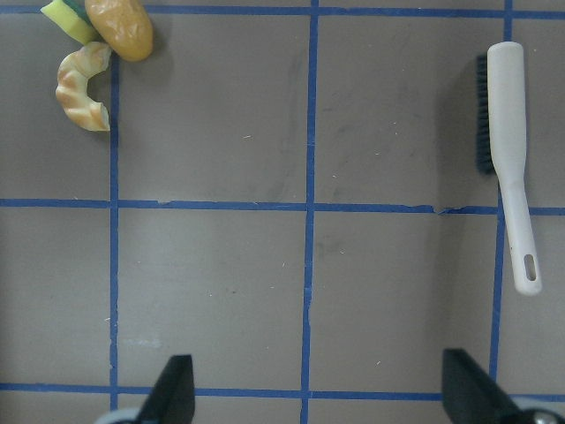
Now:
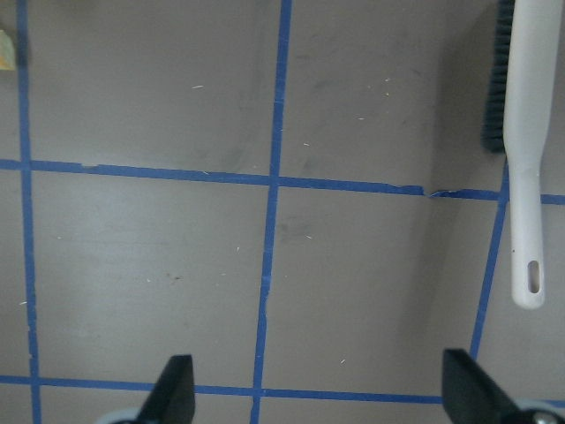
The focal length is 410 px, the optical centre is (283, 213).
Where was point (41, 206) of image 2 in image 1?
[125, 236]
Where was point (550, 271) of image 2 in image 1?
[551, 272]
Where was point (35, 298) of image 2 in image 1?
[117, 314]
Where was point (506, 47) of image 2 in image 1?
[485, 91]
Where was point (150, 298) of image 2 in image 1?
[211, 310]
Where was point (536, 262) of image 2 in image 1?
[531, 256]
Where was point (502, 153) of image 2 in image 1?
[494, 174]
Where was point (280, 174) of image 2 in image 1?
[315, 201]
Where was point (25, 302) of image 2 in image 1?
[108, 318]
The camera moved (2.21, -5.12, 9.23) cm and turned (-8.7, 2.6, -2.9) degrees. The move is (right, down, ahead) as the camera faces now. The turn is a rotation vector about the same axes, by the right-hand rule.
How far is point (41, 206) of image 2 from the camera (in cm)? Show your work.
Match in image 1: (125, 236)
Lens distortion: small
Corrected for the turn = (125, 236) rotated by (8.7, -2.6, 2.9) degrees = (103, 165)
Parallax in x = 103 - 41 = 62 px
Pixels from centre = 103 - 283 = -180 px
Depth = (focal length × move right - pixels from centre × move ahead) / parallax = (410 × 2.21 - (-180) × 9.23) / 62 = (906.1 - (-1661.4)) / 62 = 2567.5 / 62 = 41.4 cm
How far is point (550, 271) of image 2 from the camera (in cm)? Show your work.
Match in image 1: (551, 272)
Lens distortion: small
Corrected for the turn = (551, 272) rotated by (8.7, -2.6, 2.9) degrees = (521, 221)
Parallax in y = 221 - 271 = -50 px
Pixels from centre = 221 - 213 = 8 px
Depth = (focal length × move down - pixels from centre × move ahead) / parallax = (410 × (-5.12) - 8 × 9.23) / (-50) = (-2099.2 - 73.84) / (-50) = -2173.04 / (-50) = 43.5 cm
